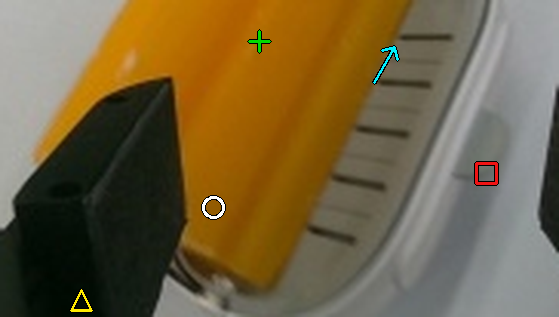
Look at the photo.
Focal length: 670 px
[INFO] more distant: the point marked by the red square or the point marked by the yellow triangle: point marked by the red square
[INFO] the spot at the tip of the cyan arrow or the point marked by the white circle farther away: spot at the tip of the cyan arrow
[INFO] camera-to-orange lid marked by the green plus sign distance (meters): 0.187
